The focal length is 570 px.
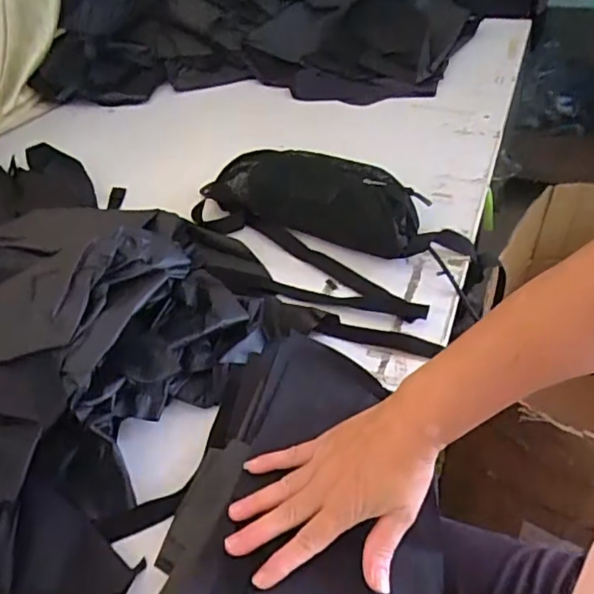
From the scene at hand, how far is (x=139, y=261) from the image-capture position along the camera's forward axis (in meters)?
0.55

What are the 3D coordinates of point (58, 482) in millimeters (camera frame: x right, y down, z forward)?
(-194, 151, 478)

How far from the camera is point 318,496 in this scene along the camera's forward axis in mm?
439

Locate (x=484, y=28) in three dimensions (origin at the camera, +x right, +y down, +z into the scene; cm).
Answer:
(40.3, -57.8, 117.9)

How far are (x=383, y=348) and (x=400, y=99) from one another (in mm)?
556

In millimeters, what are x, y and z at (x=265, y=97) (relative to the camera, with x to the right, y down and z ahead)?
(-58, -371, 1040)

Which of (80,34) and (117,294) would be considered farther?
(80,34)

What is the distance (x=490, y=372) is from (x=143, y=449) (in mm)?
323

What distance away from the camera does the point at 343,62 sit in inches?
40.35

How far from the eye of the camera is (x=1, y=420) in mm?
463

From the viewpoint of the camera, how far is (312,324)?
588 millimetres

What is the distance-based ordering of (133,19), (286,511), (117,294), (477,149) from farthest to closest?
(133,19), (477,149), (117,294), (286,511)

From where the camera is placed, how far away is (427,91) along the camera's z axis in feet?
3.26

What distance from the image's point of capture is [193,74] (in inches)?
42.57

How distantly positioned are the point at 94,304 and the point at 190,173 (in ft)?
2.16

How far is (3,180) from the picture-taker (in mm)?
862

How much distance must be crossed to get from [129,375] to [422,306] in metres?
0.31

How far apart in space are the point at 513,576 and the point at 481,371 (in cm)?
21.2

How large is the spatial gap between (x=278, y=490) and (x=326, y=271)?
295mm

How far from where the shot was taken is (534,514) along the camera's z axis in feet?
3.11

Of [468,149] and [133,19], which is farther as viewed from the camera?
[133,19]

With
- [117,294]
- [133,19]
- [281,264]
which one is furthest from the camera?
[133,19]

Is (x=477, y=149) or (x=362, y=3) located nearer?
(x=477, y=149)
